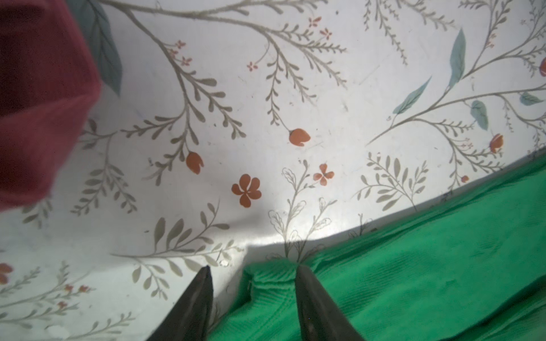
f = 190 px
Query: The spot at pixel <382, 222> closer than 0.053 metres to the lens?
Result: No
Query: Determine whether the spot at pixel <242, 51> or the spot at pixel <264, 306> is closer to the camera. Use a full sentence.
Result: Out of the spot at pixel <242, 51> and the spot at pixel <264, 306>, closest to the camera is the spot at pixel <242, 51>.
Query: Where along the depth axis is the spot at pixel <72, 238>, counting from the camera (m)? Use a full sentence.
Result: From where the picture was taken, the spot at pixel <72, 238> is about 0.092 metres away.
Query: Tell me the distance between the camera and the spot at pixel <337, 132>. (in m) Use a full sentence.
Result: As far as I can tell, the spot at pixel <337, 132> is 0.104 metres from the camera.
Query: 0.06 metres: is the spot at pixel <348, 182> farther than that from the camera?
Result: Yes
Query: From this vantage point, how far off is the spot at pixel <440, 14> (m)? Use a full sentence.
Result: The spot at pixel <440, 14> sits 0.100 metres from the camera.
